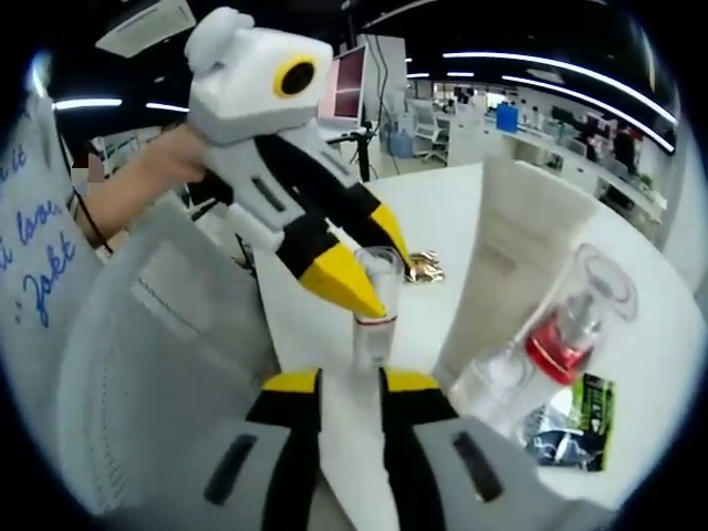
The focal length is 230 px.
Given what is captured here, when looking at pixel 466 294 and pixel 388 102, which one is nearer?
pixel 466 294

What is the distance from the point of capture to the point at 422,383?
8.3 centimetres

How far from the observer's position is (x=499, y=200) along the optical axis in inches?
3.50

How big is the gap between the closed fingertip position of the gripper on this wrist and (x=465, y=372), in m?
0.057

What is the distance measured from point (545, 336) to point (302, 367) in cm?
20.1

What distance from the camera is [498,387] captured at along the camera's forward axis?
2.71 inches

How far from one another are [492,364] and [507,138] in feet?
9.284

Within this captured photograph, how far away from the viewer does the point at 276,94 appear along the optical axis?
91mm

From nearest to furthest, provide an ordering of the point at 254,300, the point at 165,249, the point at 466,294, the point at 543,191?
the point at 543,191
the point at 466,294
the point at 165,249
the point at 254,300

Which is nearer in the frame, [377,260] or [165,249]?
[377,260]

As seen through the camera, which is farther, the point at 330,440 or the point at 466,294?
the point at 330,440

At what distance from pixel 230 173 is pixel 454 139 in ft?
10.141

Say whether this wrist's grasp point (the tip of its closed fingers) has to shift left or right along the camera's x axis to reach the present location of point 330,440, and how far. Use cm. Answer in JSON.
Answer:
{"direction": "left", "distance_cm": 2.9}

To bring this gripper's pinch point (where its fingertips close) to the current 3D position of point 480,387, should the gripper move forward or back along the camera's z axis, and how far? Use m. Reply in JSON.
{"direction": "back", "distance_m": 0.051}

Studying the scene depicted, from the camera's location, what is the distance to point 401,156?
3.181 meters

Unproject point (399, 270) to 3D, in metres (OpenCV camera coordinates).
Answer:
(0.027, 0.003, 0.130)

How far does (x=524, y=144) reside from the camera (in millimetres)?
1997

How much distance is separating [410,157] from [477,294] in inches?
140.99

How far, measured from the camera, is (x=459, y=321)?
13.6 centimetres

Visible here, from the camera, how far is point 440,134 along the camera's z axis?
8.949 feet

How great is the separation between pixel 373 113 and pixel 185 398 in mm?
4287

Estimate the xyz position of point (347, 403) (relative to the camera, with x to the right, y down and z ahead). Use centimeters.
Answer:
(-0.4, 12.1, 17.7)

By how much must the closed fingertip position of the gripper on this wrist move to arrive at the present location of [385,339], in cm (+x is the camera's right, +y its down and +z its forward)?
(1.1, -0.5, 2.3)

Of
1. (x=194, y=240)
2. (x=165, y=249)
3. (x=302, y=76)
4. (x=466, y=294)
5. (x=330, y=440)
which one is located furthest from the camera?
(x=194, y=240)

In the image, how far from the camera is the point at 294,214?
11.1 centimetres

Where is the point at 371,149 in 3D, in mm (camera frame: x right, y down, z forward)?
(172, -1034, 1916)

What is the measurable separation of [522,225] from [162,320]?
0.274 metres
